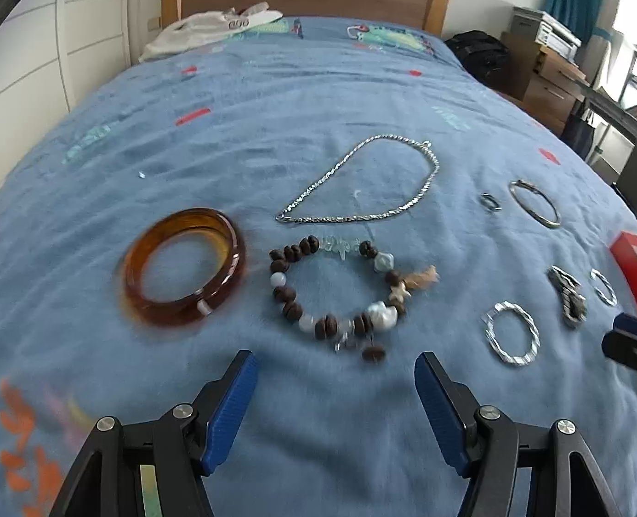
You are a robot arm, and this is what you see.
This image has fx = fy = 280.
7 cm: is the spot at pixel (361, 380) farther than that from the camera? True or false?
True.
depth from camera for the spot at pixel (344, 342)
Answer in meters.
I'd estimate 0.13 m.
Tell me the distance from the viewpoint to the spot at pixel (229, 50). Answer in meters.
Depth: 0.66 m.
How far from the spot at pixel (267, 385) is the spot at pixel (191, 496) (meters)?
Straight line: 0.07 m.
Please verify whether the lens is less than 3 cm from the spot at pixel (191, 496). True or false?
False.
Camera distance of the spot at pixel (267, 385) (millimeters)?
Maybe 112 mm.
